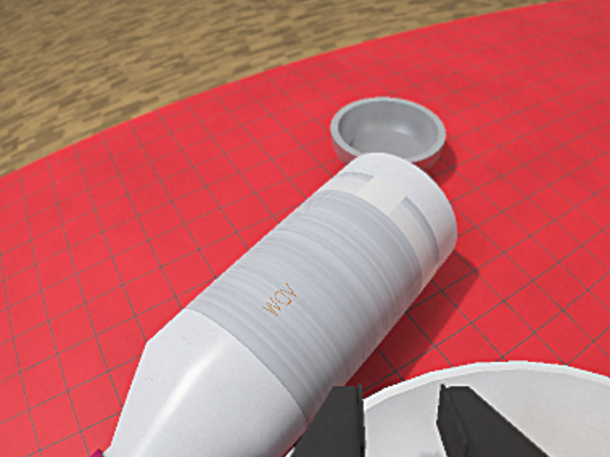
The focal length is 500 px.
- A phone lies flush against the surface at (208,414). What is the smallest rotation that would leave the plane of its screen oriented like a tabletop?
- Approx. 38°.
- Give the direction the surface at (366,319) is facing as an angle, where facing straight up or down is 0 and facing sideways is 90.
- Approx. 62°.
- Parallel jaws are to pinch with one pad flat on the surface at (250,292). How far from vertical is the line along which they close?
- Approx. 7°.
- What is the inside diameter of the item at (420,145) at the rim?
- Approx. 2.1 inches.
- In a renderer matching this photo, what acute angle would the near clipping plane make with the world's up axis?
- Approx. 47°.
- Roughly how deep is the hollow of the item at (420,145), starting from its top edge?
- Approx. 0.7 inches.
